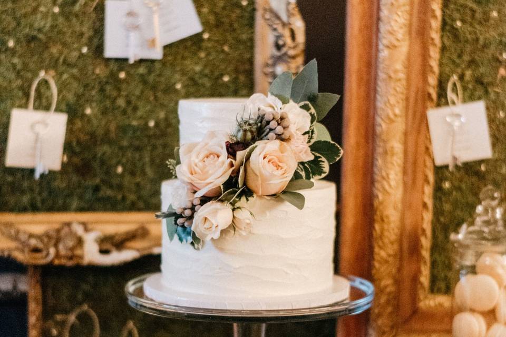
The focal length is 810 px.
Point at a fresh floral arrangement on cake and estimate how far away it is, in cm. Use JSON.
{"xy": [253, 161], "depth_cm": 90.7}
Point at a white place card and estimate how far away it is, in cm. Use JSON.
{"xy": [464, 134], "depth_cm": 115.7}
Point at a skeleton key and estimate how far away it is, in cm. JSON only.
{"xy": [132, 33], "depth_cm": 117.3}
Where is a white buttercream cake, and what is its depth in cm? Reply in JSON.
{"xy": [268, 244], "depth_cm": 93.8}
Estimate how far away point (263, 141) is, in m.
0.913
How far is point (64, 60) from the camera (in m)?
1.184
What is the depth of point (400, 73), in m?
1.133
